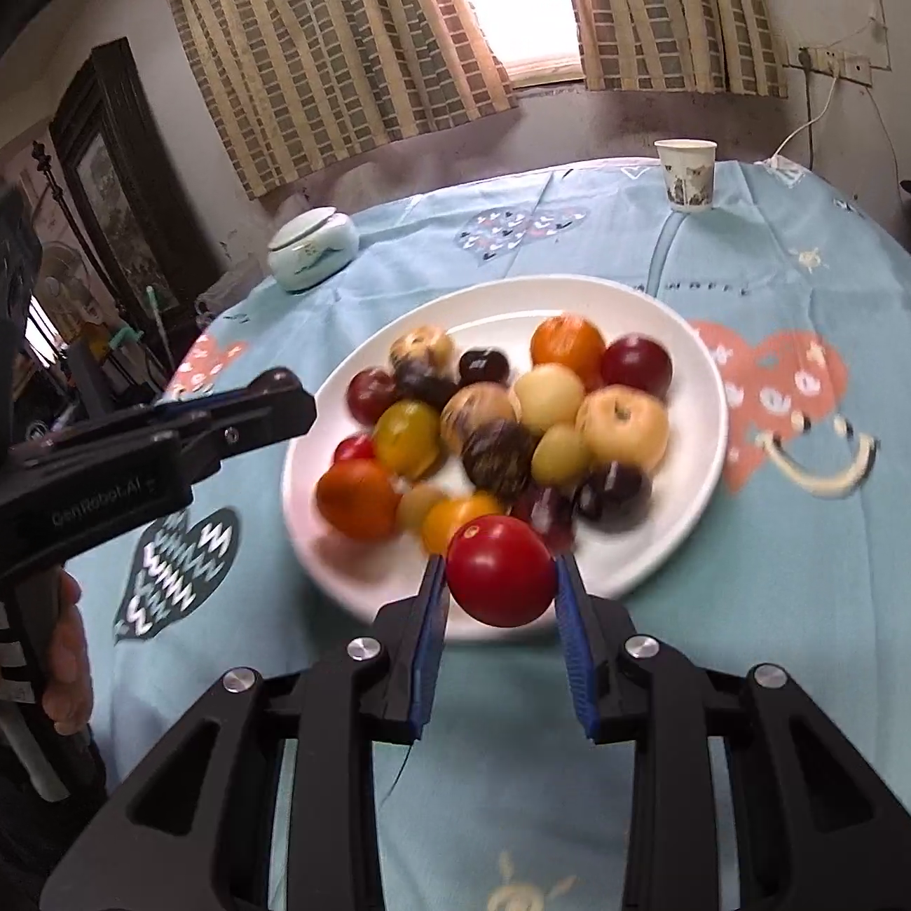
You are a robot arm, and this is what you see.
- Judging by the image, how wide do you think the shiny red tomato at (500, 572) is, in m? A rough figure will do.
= 0.03
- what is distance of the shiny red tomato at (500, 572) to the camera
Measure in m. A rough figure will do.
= 0.11
